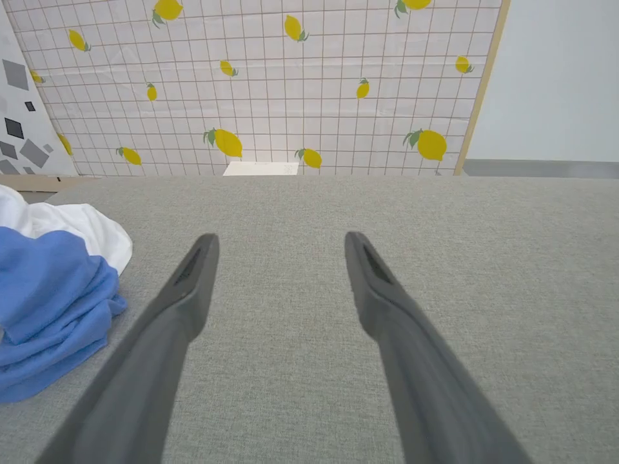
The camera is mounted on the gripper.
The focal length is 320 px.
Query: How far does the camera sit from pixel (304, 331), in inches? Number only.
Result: 9.6
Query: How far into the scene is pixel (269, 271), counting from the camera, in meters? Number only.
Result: 0.292
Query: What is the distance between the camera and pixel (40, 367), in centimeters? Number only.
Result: 18.4
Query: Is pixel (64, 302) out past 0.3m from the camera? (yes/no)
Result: No
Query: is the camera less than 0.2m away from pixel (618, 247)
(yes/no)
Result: No
